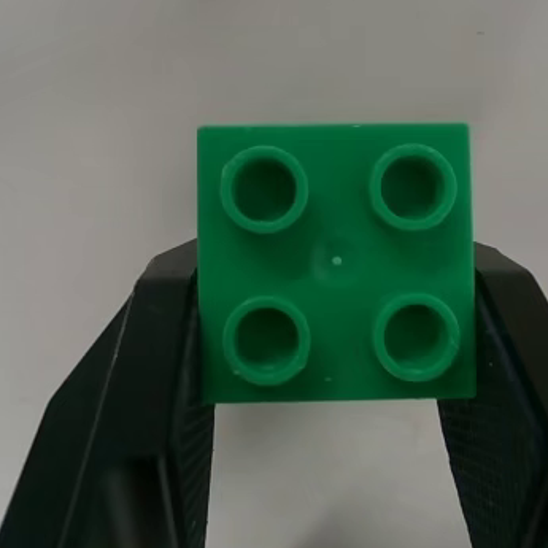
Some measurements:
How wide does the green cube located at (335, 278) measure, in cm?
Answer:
3.2 centimeters
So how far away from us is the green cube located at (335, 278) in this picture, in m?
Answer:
0.073 meters
